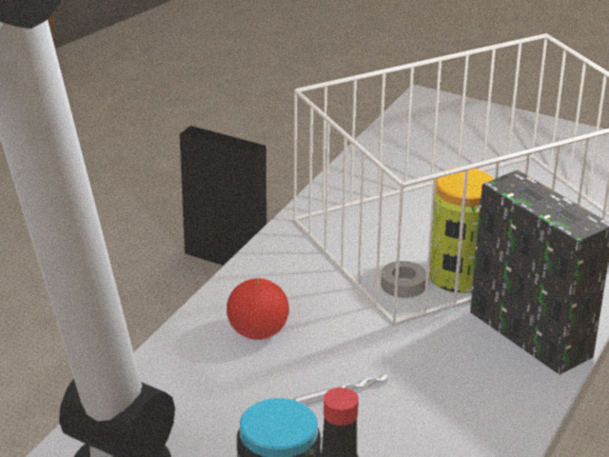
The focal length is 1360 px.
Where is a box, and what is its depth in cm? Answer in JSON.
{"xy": [540, 269], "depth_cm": 163.1}
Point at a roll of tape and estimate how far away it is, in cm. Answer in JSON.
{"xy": [403, 286], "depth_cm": 179.1}
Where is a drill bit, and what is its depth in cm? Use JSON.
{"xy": [360, 384], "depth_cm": 163.3}
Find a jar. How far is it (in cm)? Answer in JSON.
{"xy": [451, 229], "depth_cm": 175.6}
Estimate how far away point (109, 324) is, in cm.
131.7
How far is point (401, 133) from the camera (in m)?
2.190
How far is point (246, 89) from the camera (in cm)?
408.1
